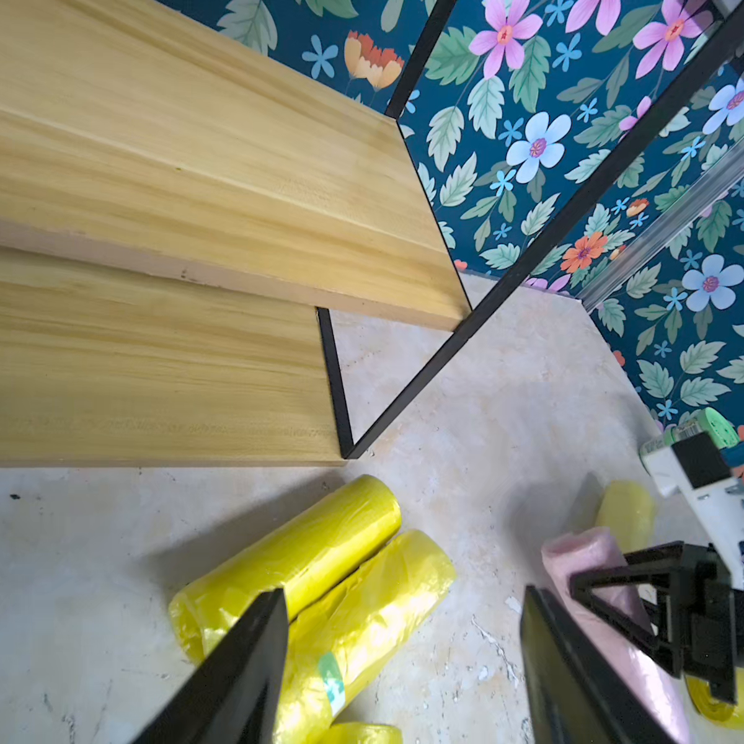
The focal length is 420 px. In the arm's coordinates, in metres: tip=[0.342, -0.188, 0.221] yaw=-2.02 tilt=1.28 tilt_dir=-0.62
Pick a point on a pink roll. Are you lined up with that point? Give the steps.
Pink roll: at (574, 553)
Going straight down, the gripper lands at: (221, 720)
Gap right in the picture ~ 0.208 m
Gap up in the picture ~ 0.095 m
Picture right, in the arm's axes = (cos(yaw), sin(yaw)) = (cos(-2.02), sin(-2.02)) = (-0.434, -0.901)
Picture up, in the arm's axes = (-sin(yaw), cos(yaw)) = (0.901, -0.434)
Move = gap right * picture right + gap up * picture up = 0.208 * (-0.434, -0.901) + 0.095 * (0.901, -0.434) = (-0.005, -0.229) m
Target = tip + move = (0.342, -0.188) + (-0.005, -0.229) = (0.337, -0.417) m
Distance to move = sqrt((-0.005)**2 + (-0.229)**2) = 0.229 m
Lined up (within 0.02 m)? 0.229 >= 0.02, so no
